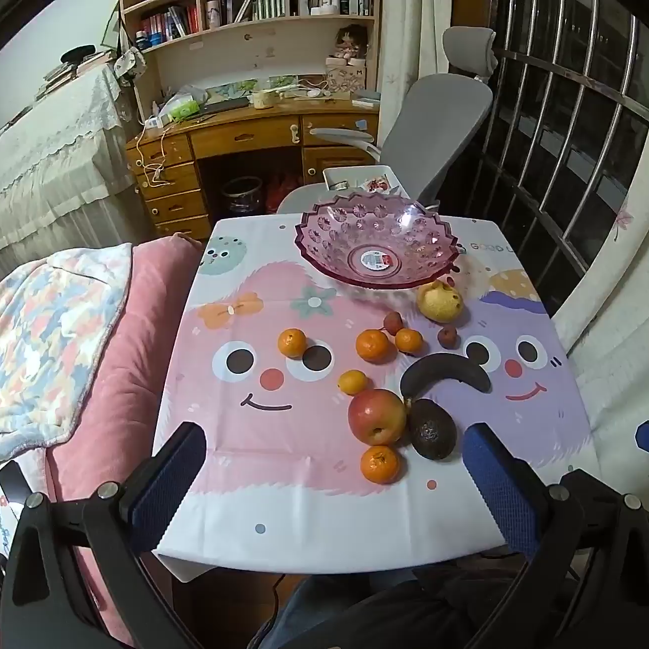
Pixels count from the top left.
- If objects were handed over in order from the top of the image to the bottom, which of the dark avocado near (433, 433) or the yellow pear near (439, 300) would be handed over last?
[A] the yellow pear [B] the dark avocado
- [B]
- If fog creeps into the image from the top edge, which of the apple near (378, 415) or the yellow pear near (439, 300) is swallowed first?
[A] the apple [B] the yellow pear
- [B]
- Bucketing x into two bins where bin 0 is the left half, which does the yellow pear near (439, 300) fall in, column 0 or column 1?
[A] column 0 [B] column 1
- [B]
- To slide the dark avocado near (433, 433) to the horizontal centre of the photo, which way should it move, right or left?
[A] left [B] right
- [A]
